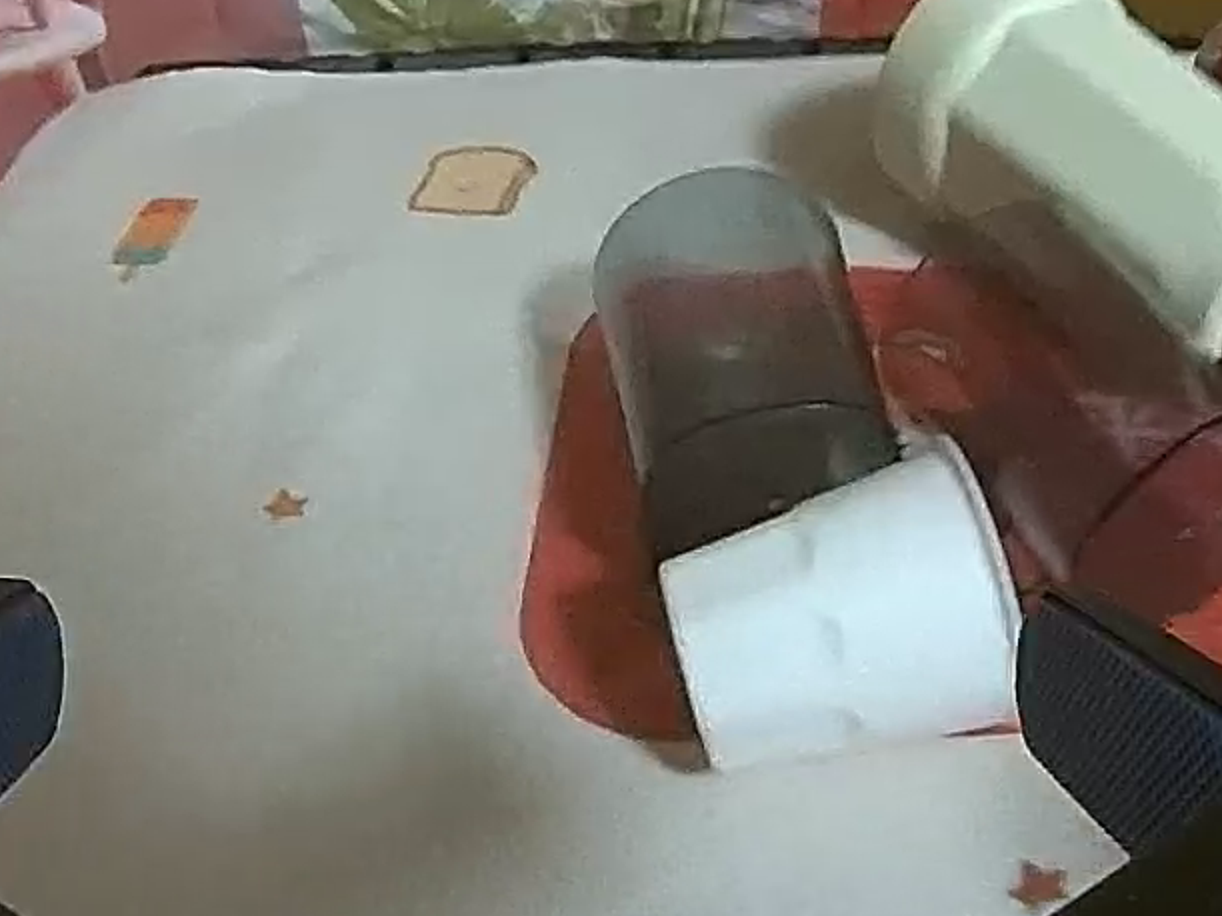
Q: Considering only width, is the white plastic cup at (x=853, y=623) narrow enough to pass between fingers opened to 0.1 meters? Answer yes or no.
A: yes
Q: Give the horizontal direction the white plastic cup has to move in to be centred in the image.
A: left
